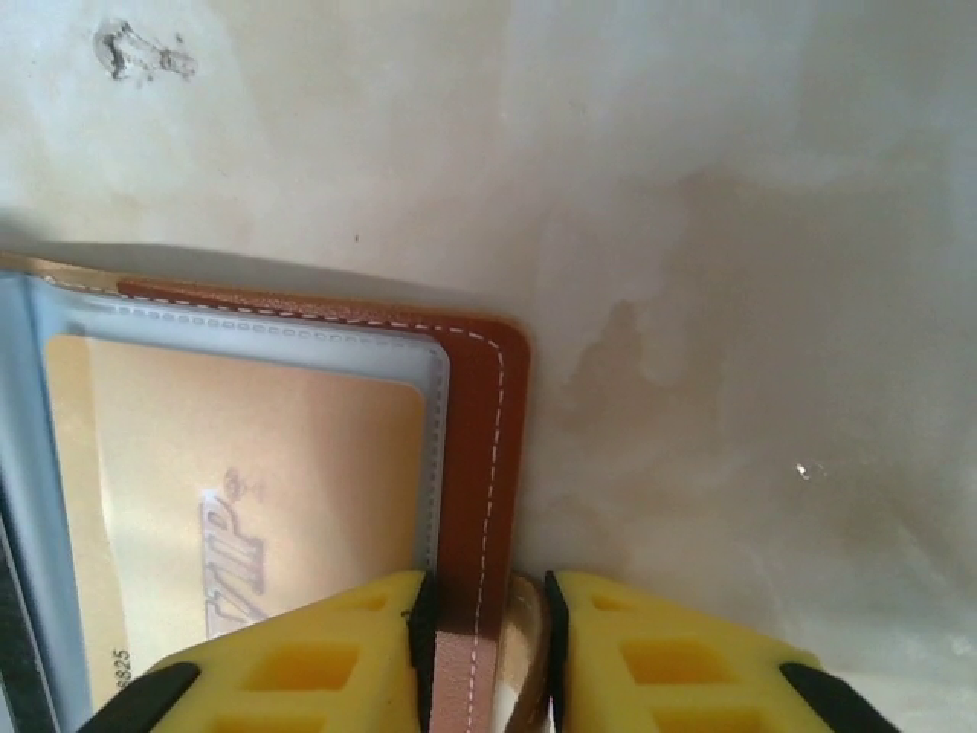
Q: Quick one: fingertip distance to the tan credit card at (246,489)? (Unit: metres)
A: about 0.042 m
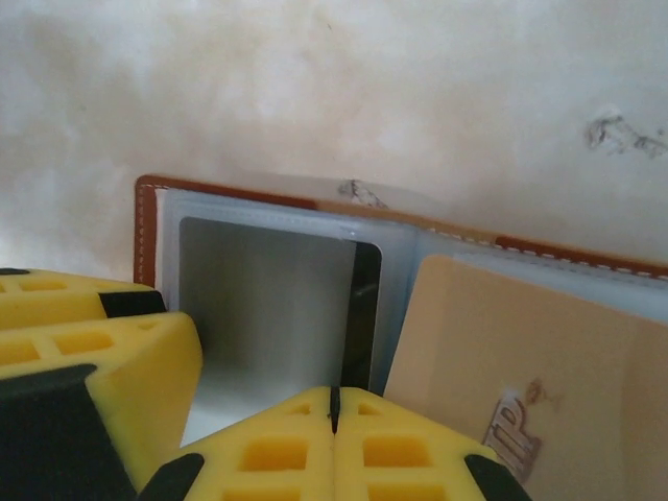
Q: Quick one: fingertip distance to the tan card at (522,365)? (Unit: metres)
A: about 0.042 m
